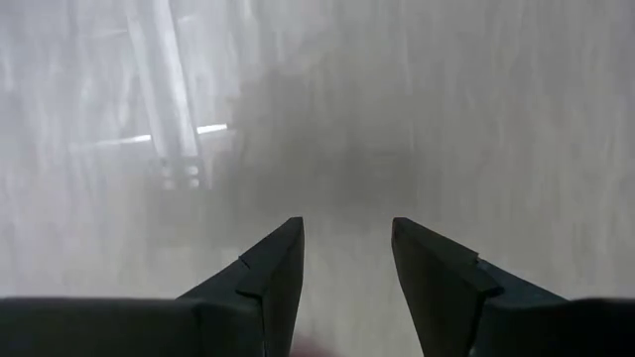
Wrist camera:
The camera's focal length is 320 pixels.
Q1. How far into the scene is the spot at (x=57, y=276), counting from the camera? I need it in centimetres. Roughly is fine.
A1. 11

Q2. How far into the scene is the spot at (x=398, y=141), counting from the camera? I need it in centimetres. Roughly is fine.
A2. 12

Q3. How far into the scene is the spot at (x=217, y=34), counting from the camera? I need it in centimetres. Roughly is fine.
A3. 11

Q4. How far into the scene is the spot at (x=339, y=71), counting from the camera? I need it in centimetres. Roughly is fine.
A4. 12

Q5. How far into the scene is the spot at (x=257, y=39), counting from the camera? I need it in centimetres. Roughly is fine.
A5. 11

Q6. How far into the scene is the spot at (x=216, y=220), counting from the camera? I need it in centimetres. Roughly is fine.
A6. 12

